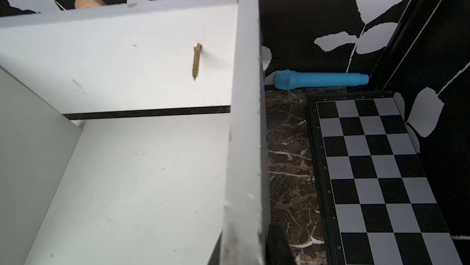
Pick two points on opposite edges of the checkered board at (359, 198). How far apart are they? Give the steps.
Physical size ≈ 18.2 cm
Edge pixels: (320, 205), (431, 188)
Size in the image = √((431 - 320)² + (205 - 188)²) = 112 px
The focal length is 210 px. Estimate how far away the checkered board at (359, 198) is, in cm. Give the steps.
Depth = focal length × physical size / size in the image = 210 × 18.2 / 112 = 34.1 cm
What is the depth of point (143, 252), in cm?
15.7
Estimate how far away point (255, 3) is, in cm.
11.6
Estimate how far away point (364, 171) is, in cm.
36.6
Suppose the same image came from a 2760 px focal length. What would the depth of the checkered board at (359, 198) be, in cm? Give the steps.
Depth = focal length × physical size / size in the image = 2760 × 18.2 / 112 = 448.5 cm
